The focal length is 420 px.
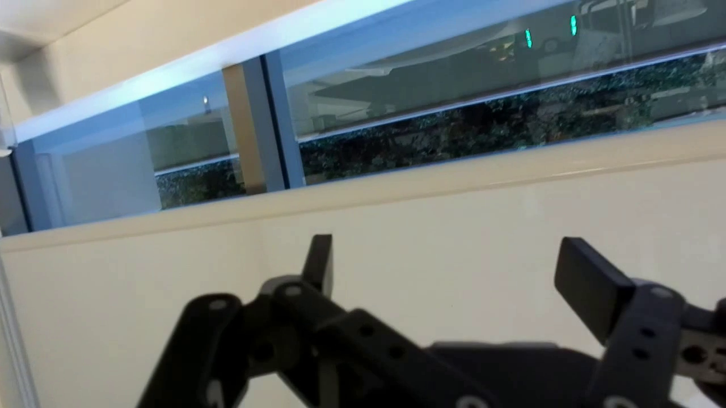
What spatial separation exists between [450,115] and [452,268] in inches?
13.14

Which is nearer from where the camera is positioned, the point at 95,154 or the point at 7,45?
the point at 7,45

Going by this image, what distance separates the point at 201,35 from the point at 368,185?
31.6 centimetres

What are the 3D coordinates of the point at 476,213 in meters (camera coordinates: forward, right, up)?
(0.543, 0.144, -0.011)

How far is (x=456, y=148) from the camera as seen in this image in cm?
79.0

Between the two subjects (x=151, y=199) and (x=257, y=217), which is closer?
(x=257, y=217)

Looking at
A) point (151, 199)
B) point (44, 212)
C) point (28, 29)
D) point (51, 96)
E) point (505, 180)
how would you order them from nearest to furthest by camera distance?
point (505, 180) < point (28, 29) < point (51, 96) < point (151, 199) < point (44, 212)

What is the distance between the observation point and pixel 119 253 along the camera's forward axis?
86.9 cm

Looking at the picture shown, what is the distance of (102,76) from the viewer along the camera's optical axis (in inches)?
26.65

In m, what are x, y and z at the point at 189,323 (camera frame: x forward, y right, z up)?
(0.100, -0.043, -0.028)

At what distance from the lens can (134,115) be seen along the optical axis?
983 millimetres

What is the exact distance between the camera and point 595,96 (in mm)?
695

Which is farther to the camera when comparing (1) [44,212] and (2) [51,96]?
(1) [44,212]

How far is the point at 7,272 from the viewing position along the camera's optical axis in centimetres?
107.1

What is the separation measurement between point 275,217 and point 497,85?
0.446m

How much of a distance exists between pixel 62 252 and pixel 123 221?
23.2cm

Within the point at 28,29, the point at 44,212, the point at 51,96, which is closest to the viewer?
the point at 28,29

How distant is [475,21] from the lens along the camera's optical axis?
0.685 m

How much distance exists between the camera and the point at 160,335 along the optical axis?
0.841 m

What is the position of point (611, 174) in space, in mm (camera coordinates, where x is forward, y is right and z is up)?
(474, 279, 35)

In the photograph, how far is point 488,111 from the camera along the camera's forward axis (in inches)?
29.72

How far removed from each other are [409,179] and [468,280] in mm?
158

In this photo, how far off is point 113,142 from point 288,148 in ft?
1.879
